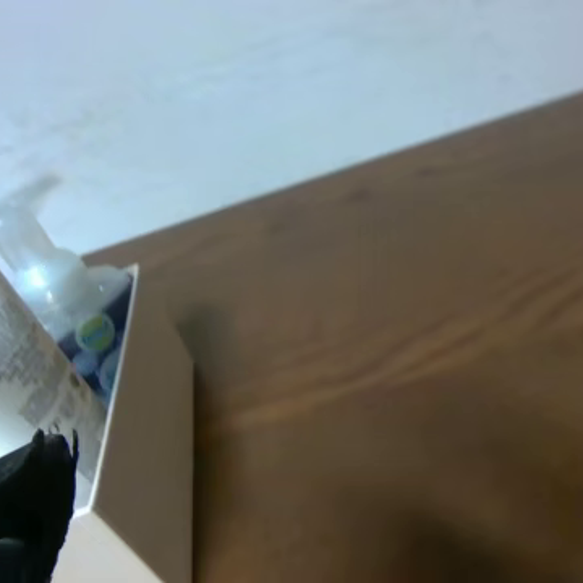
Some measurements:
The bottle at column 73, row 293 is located 25.4 cm from the end effector's fingertips.
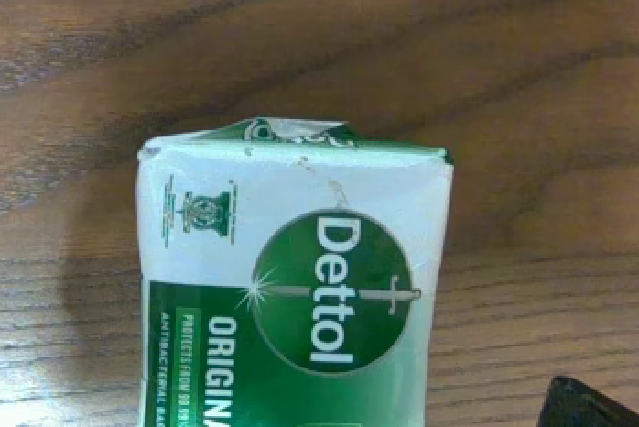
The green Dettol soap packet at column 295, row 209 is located 3.5 cm from the end effector's fingertips.
